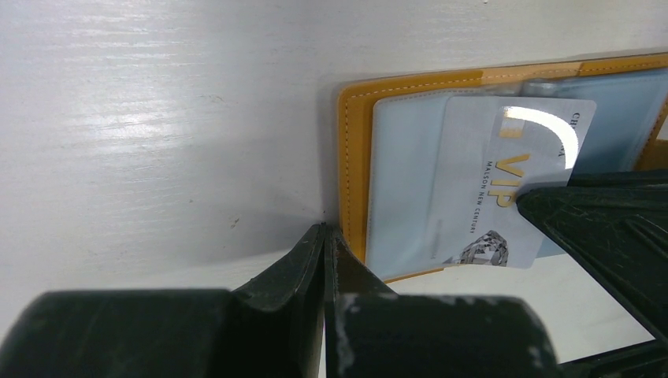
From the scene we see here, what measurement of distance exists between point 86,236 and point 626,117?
230 mm

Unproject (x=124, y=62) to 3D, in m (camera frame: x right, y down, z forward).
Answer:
(-0.063, -0.039, 0.100)

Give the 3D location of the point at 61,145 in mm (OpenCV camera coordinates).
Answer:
(-88, -15, 107)

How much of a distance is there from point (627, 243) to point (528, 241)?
0.135 feet

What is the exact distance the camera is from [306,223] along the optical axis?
0.484 feet

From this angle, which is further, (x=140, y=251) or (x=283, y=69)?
(x=140, y=251)

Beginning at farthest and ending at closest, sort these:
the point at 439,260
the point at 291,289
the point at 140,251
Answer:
the point at 439,260 > the point at 140,251 > the point at 291,289

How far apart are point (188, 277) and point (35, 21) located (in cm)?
10.1

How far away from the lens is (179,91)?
4.24 inches

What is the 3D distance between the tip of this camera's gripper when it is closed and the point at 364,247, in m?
0.02

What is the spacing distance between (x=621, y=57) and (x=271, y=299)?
6.75 inches

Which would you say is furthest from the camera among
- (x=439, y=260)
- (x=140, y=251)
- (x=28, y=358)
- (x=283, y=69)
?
(x=439, y=260)

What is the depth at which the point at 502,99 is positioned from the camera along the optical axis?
131mm

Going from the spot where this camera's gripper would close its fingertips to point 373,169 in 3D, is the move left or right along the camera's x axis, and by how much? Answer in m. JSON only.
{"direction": "right", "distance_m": 0.019}

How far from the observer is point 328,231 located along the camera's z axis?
132mm

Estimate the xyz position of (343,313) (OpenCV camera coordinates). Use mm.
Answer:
(0, 11, 33)

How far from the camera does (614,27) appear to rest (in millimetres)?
135

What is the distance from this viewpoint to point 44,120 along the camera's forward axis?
0.336ft

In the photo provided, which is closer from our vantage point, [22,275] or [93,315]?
[93,315]

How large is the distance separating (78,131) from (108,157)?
0.01 metres

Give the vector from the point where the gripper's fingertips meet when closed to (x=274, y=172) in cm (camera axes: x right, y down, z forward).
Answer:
(-2.0, -2.4, -1.8)

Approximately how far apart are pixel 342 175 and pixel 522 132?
75 mm

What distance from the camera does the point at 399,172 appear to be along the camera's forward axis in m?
0.14

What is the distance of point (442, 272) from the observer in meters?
0.19

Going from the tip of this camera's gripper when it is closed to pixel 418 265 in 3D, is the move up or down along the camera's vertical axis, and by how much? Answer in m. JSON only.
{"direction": "down", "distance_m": 0.020}

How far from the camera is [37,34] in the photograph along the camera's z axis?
0.301 ft

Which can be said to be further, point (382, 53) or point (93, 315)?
point (382, 53)
